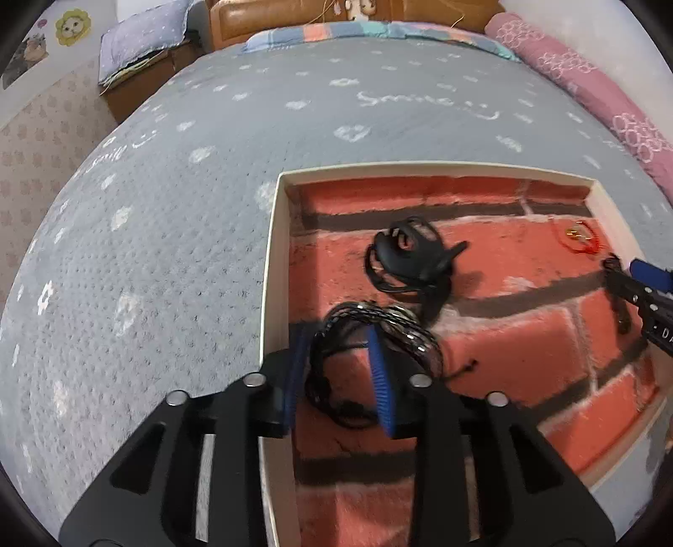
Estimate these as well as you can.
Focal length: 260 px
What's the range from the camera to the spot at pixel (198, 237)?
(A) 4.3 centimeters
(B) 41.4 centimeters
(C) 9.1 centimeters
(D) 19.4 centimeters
D
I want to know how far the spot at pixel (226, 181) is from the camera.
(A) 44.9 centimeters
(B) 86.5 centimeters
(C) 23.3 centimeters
C
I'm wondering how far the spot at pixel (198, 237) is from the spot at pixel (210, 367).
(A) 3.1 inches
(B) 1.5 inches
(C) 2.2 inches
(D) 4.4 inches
D
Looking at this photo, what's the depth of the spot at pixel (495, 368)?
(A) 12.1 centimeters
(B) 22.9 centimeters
A
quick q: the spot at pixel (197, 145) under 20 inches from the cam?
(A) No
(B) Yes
B
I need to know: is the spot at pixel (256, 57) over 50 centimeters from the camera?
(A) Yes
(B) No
A
